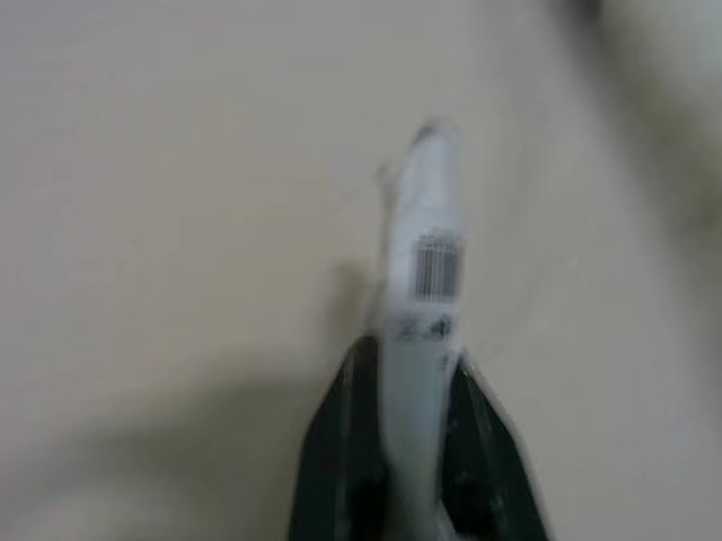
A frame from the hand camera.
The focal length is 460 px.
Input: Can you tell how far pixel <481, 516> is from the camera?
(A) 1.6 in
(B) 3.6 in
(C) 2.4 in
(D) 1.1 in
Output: (C) 2.4 in
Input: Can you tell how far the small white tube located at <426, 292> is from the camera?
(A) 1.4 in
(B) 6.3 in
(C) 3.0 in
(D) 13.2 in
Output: (C) 3.0 in
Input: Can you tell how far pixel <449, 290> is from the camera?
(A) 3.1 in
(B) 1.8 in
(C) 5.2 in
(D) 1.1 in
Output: (A) 3.1 in
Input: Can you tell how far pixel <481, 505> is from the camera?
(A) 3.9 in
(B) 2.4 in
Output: (B) 2.4 in
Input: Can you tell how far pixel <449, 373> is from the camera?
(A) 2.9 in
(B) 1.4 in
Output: (A) 2.9 in
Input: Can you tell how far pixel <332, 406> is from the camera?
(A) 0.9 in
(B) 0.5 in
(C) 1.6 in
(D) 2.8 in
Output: (D) 2.8 in
